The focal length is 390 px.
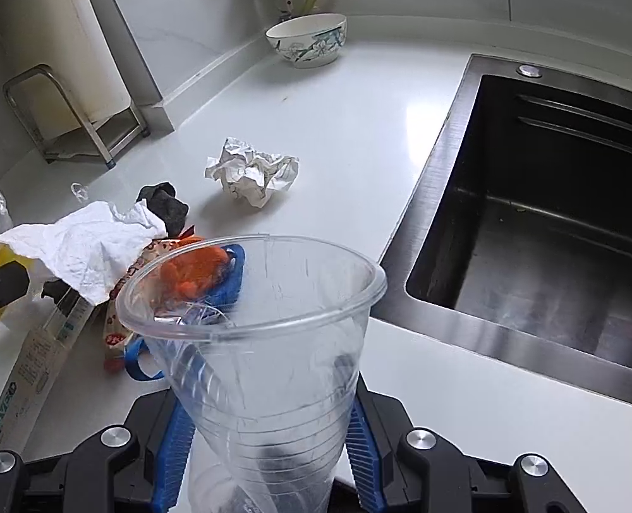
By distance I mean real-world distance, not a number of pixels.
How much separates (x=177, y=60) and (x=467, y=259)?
462 mm

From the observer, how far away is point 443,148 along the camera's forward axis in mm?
327

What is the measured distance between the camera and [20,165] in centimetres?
48.7

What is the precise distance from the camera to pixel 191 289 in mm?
125

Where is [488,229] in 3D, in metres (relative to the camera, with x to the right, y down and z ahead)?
(0.243, -0.040, 0.508)

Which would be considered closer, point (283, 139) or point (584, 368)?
point (584, 368)

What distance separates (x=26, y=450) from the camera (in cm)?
19.7

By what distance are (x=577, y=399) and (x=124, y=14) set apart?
54.8 cm

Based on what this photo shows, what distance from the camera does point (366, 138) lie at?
0.359m

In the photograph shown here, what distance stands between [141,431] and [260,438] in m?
0.029

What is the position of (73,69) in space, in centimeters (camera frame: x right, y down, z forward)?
(-25.9, -21.3, 33.1)

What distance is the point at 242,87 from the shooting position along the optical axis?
1.664 ft

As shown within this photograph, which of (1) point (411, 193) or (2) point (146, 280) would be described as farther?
(1) point (411, 193)

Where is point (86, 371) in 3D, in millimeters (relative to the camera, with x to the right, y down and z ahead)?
(-166, 83, 238)

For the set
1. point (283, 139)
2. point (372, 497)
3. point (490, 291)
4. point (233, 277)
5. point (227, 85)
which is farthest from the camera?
point (227, 85)

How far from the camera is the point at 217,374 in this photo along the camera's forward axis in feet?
0.261

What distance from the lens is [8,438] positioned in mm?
182

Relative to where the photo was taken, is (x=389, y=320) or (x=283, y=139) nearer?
(x=389, y=320)

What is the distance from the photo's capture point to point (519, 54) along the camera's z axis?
0.449 m

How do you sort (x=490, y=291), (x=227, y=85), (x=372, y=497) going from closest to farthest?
(x=372, y=497)
(x=490, y=291)
(x=227, y=85)

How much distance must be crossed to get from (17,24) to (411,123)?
50.3 centimetres

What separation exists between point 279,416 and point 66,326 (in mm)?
213

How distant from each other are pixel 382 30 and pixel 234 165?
43.1 centimetres
